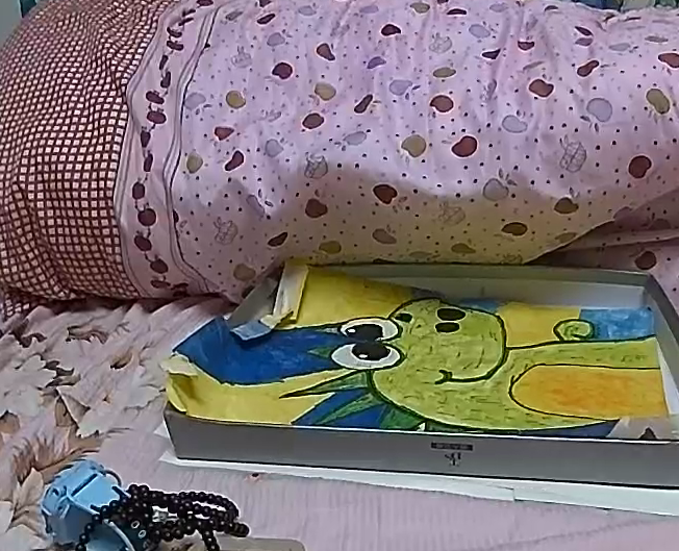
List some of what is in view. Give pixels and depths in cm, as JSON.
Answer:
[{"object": "shallow grey box tray", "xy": [447, 453], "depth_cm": 35.0}]

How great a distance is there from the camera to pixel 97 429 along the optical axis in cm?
43.9

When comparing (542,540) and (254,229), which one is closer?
(542,540)

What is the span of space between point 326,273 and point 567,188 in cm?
23.3

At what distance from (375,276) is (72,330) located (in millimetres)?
308

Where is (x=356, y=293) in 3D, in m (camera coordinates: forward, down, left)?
(0.586, 0.016, -0.016)

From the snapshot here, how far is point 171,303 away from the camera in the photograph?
0.623m

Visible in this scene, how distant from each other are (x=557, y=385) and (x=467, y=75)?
0.876ft

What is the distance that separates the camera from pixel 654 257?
53.3 centimetres

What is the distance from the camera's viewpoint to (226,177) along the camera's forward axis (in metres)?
0.528

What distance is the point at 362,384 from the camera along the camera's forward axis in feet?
1.523

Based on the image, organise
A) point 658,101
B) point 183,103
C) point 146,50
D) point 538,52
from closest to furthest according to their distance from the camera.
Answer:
point 658,101
point 538,52
point 183,103
point 146,50

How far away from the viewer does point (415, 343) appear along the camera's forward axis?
514mm

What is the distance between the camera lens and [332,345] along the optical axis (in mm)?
525

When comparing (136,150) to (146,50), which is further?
(146,50)

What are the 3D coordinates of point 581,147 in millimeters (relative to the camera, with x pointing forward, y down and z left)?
(456, -105, -180)

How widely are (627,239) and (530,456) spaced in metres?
0.291

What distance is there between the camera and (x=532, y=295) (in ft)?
1.831
